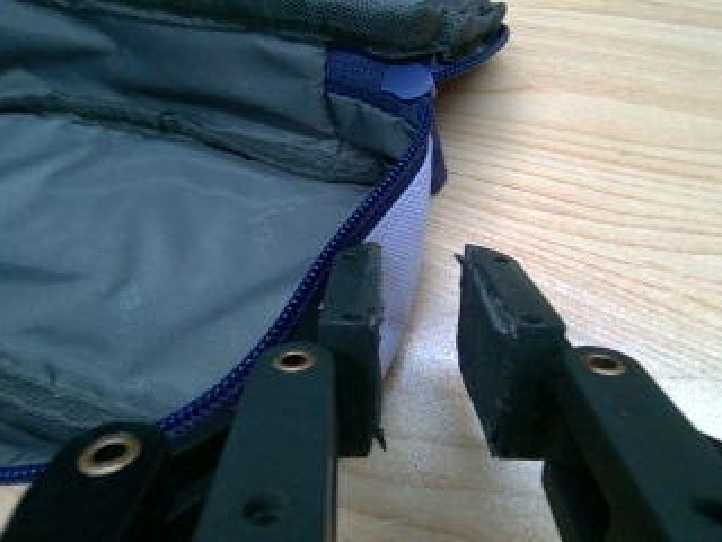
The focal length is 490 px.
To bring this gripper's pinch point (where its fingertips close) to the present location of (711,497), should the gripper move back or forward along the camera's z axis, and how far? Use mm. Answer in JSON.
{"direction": "back", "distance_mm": 65}

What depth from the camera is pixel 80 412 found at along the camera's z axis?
10.5 centimetres

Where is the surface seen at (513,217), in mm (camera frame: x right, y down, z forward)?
(46, -16, 147)

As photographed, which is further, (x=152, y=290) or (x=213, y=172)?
(x=213, y=172)

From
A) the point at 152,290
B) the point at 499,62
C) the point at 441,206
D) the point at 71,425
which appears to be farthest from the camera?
the point at 499,62

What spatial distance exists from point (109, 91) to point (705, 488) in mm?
196

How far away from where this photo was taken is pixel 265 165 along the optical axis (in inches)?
6.05

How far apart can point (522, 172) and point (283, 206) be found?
0.252ft

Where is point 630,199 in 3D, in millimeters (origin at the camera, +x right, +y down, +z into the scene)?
(83, -22, 146)

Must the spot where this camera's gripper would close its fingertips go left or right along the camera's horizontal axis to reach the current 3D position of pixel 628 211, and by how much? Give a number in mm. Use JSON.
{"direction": "right", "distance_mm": 67}

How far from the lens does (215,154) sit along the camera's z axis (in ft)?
0.527

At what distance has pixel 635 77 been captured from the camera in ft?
0.575

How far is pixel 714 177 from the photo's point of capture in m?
0.147

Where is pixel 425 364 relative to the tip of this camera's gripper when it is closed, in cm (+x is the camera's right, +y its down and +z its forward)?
(0.3, 1.7, 1.3)

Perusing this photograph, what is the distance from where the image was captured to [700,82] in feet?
0.561

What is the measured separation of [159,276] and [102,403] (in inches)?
1.39

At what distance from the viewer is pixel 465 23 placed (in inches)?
4.39

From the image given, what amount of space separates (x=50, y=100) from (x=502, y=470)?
7.58 inches

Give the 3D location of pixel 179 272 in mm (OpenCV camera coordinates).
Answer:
(-47, 0, 129)

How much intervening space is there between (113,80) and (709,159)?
0.656 ft

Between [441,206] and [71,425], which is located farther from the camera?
[441,206]

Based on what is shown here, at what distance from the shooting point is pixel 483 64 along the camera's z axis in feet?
0.614

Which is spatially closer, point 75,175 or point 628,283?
point 628,283

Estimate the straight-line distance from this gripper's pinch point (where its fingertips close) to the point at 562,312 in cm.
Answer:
4.4

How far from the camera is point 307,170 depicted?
0.486ft

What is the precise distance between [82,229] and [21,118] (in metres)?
0.071

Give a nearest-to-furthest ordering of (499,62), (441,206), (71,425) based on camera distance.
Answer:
(71,425)
(441,206)
(499,62)
